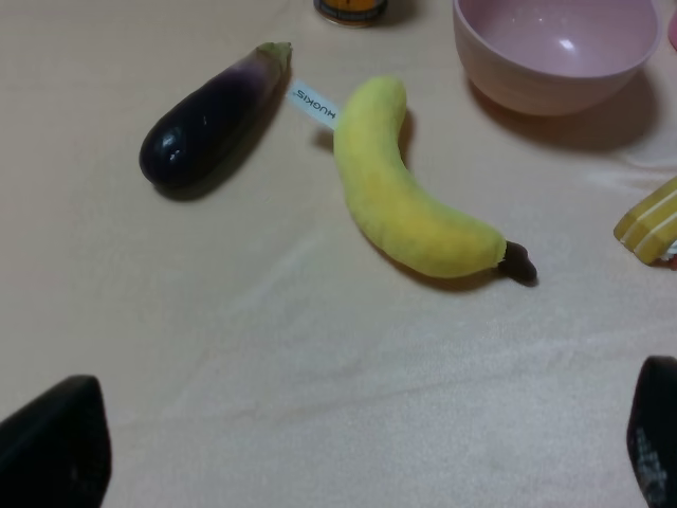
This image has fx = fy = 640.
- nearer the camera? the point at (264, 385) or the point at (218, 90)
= point at (264, 385)
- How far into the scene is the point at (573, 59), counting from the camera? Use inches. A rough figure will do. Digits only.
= 20
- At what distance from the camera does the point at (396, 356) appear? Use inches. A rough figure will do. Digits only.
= 15
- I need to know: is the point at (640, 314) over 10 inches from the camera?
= Yes
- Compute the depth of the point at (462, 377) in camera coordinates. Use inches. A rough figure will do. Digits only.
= 15
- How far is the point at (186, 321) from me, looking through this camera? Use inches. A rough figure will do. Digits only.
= 15
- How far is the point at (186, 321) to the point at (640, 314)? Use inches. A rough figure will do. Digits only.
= 11
